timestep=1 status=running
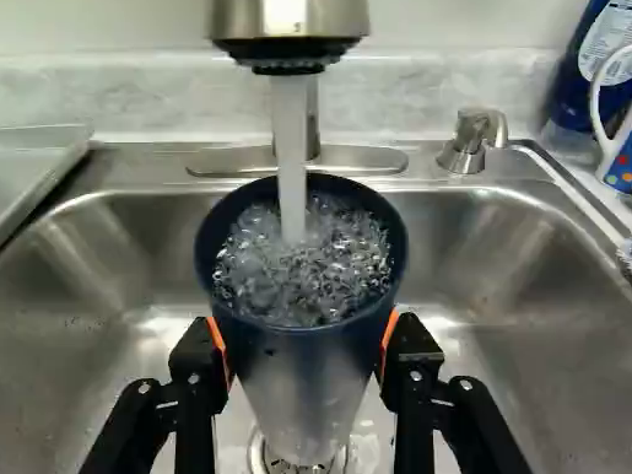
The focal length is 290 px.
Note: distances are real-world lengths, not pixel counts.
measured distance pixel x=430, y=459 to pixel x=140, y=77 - 0.45 meters
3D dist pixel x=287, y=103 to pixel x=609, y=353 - 0.32 meters
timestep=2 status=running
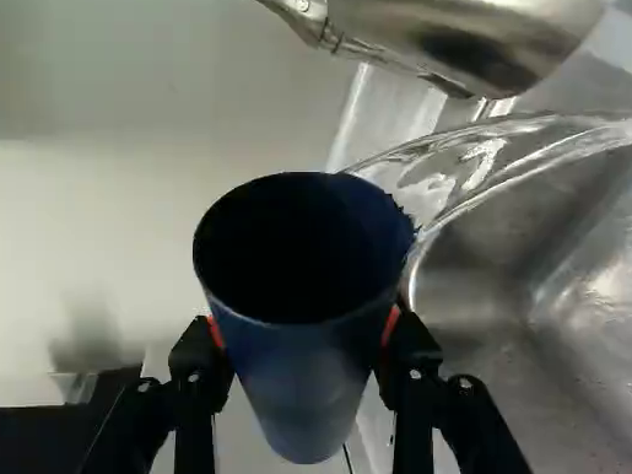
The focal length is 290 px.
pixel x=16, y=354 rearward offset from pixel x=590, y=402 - 0.18 meters
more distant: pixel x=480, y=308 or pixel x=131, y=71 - Pixel x=480, y=308
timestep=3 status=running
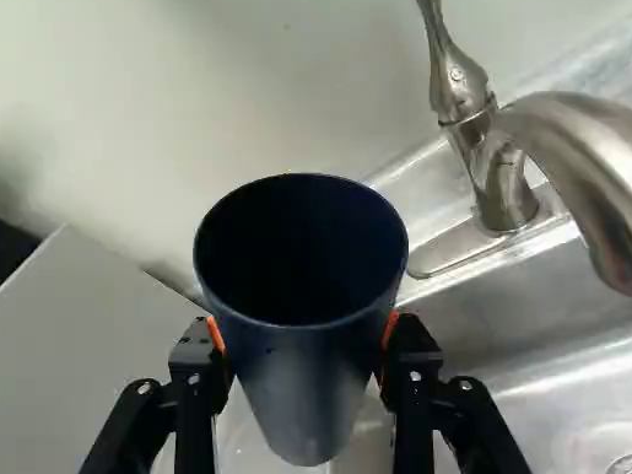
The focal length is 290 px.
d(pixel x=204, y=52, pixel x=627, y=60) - 0.46 meters
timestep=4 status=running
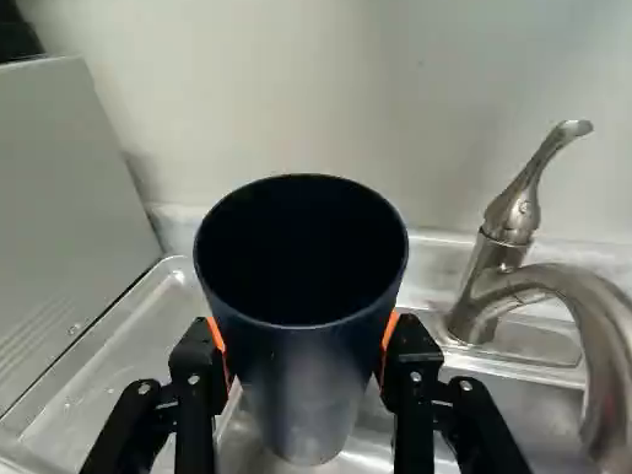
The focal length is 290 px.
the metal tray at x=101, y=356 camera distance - 0.36 meters
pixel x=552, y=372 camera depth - 0.35 meters
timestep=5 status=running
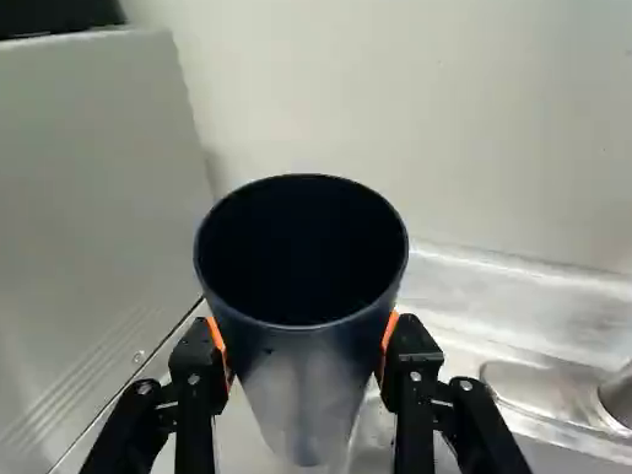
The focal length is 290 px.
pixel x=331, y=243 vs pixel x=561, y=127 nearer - Pixel x=331, y=243
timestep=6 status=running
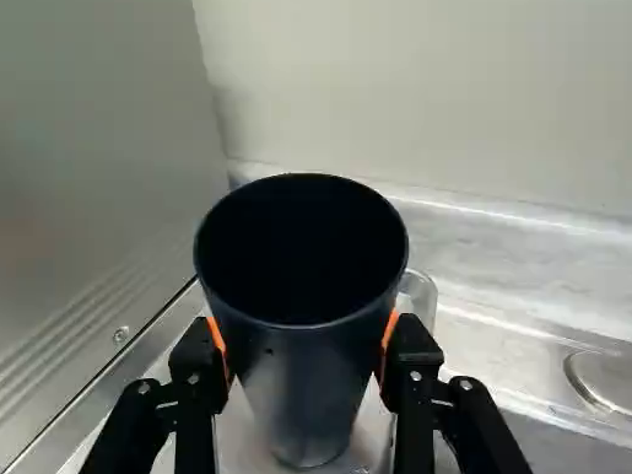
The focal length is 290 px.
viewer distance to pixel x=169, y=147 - 0.24 meters
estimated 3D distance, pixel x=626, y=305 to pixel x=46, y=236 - 0.47 meters
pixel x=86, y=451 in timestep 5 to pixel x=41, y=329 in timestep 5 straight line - 0.13 meters
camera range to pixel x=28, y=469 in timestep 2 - 0.33 meters
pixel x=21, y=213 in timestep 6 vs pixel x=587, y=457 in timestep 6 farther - Pixel x=587, y=457 in timestep 6
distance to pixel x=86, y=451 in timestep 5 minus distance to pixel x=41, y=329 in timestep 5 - 0.04 meters
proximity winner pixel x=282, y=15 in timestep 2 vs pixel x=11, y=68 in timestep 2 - Pixel x=282, y=15 in timestep 2
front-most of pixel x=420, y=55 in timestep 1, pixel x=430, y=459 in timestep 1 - Pixel x=430, y=459 in timestep 1
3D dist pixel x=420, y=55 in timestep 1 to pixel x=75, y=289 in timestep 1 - 0.49 meters
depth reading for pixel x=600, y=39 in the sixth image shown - 0.22 meters
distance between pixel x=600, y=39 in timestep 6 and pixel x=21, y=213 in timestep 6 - 0.39 meters
